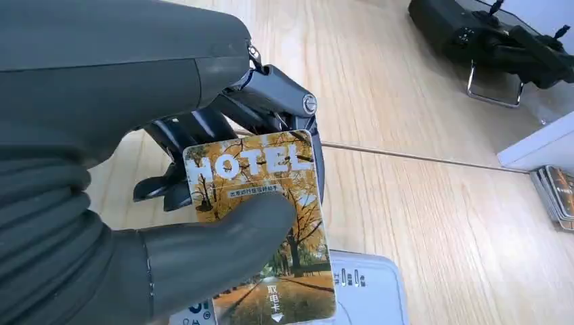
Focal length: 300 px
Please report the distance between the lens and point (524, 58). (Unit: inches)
13.7 in.

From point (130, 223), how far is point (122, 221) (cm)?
0.4 cm.

